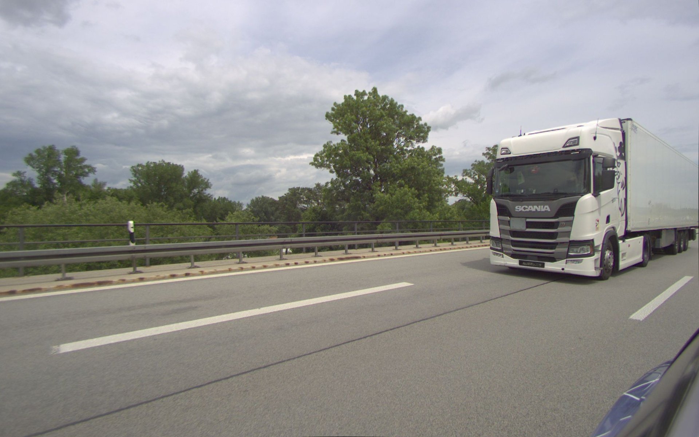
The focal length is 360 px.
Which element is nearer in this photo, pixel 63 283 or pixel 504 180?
pixel 63 283

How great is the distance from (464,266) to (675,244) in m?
10.7

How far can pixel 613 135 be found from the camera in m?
8.80

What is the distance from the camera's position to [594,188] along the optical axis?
26.3ft

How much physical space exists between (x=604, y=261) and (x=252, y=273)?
8.21 metres

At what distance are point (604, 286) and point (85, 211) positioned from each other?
3038 centimetres

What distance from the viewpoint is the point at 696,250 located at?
51.7ft

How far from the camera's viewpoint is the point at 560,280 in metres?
8.28

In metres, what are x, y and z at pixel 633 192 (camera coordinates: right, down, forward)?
(7.68, -0.56, 9.62)

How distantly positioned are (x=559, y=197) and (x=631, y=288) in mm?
2263

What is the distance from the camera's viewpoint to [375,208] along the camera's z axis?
31.3m

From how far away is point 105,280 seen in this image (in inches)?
293

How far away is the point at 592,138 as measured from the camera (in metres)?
8.14

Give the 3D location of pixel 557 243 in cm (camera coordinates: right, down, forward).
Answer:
(498, 65, 848)

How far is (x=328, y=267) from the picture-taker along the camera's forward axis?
9818 mm

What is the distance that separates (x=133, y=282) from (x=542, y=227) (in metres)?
9.27

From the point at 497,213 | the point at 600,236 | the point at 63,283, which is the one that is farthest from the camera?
the point at 497,213

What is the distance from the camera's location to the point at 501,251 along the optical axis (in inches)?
375

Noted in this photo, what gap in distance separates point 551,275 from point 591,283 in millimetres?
1018

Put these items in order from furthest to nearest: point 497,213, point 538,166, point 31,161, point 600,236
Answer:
1. point 31,161
2. point 538,166
3. point 497,213
4. point 600,236

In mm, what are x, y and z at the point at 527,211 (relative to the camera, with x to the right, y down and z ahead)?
(4519, -61, 8953)

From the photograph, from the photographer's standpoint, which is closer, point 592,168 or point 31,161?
point 592,168
